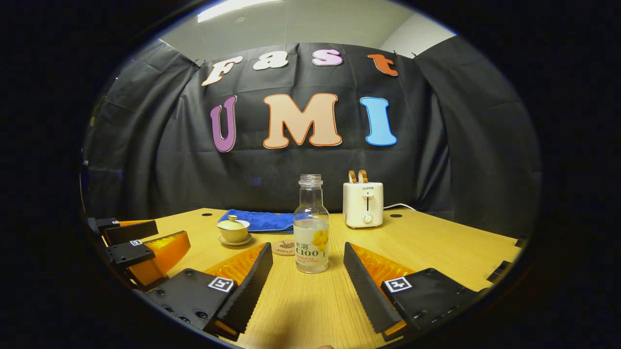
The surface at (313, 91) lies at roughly 70.0 cm from the camera.
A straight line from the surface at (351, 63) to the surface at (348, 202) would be 94.4 cm long.
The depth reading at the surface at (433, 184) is 64.9 cm.
